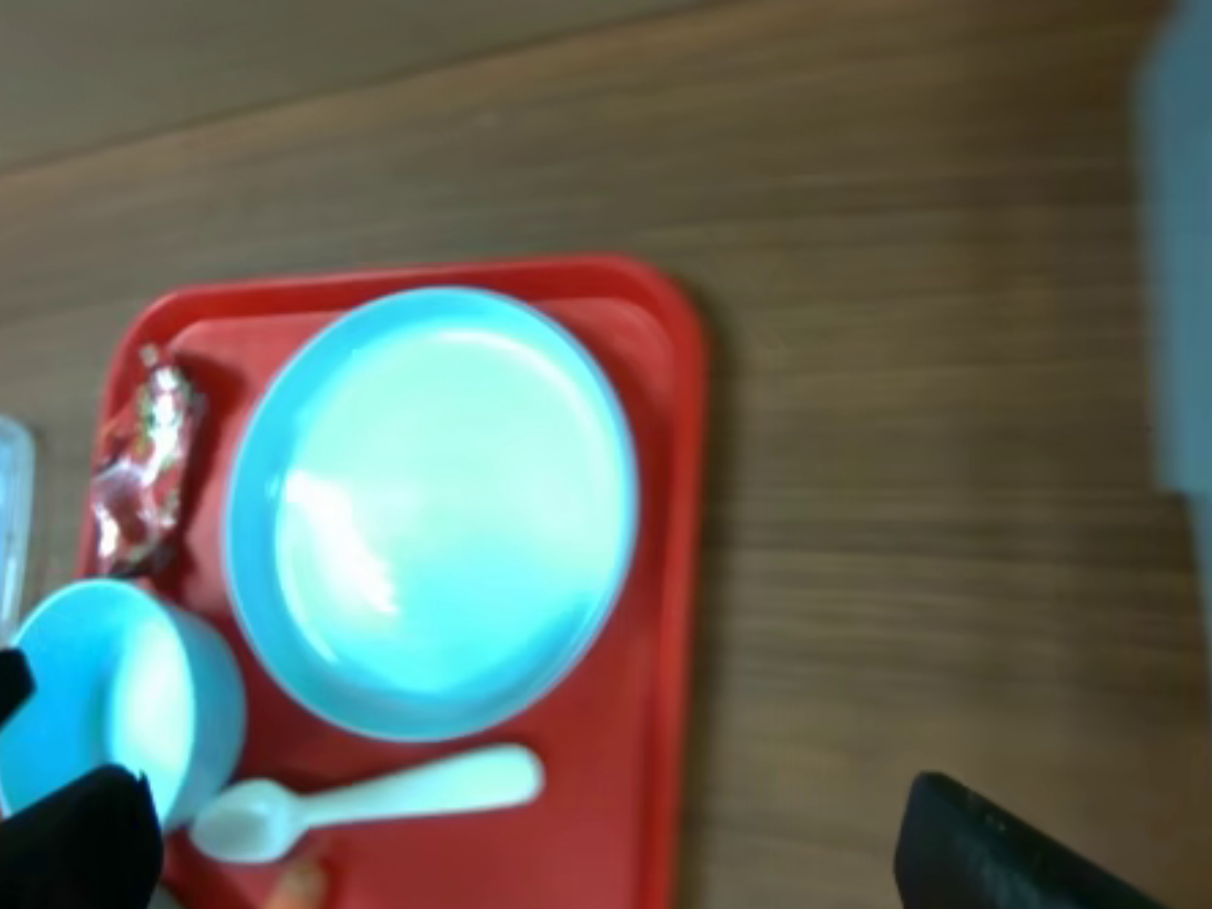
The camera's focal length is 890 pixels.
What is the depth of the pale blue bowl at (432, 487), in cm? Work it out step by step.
Actual size ≈ 18.6 cm
Opposite edges: (359, 733), (504, 298)
Size in pixels = √((504 − 359)² + (733 − 298)²) = 459 px
Distance from the camera = focal length × actual size ÷ size in pixels = 890 × 18.6 ÷ 459 = 36.1 cm
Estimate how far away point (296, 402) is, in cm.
39.9
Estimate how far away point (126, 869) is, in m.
0.09
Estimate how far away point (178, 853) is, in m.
0.40
